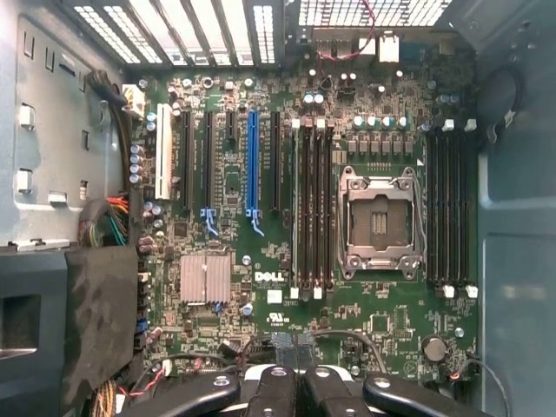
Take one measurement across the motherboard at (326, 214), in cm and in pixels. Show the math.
Physical size: about 30.4 cm
Endpoints: (144, 217), (474, 212)
Size in pixels = sqrt((474 - 144)^2 + (217 - 212)^2) = 330 px
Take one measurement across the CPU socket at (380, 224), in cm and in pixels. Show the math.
Physical size: about 8.5 cm
Endpoints: (380, 176), (380, 269)
Size in pixels = 269 - 176 = 93 px
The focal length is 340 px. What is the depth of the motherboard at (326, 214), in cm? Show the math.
Depth = focal length * physical size / size in pixels = 340 * 30.4 / 330 = 31.3 cm
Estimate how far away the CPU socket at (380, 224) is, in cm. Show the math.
Depth = focal length * physical size / size in pixels = 340 * 8.5 / 93 = 31.1 cm
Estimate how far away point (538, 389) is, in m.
0.24
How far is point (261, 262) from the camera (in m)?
0.32
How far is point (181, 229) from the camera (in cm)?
31.8
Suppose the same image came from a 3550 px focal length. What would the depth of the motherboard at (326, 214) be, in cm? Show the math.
Depth = focal length * physical size / size in pixels = 3550 * 30.4 / 330 = 327.0 cm
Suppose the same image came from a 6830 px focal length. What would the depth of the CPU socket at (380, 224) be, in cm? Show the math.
Depth = focal length * physical size / size in pixels = 6830 * 8.5 / 93 = 624.2 cm
